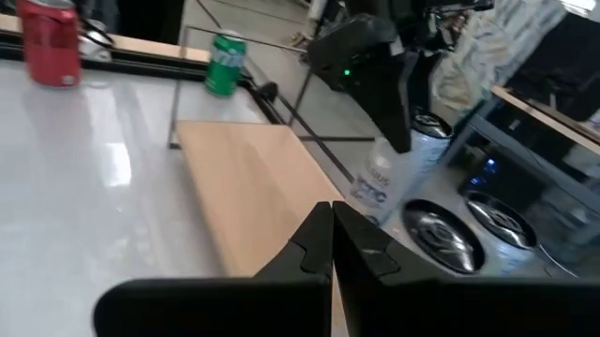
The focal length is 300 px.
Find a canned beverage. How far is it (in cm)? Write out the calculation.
Location: (228, 50)
Opposite edges: (217, 95), (233, 31)
Size in pixels = √((233 − 217)² + (95 − 31)²) = 66 px
Actual size ≈ 13.1 cm
Distance = focal length × actual size ÷ size in pixels = 300 × 13.1 ÷ 66 = 59.5 cm
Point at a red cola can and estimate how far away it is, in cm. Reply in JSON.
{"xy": [49, 15], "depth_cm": 40.9}
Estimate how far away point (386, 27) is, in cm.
19.0
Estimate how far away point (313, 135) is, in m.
2.49
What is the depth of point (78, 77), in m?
0.48
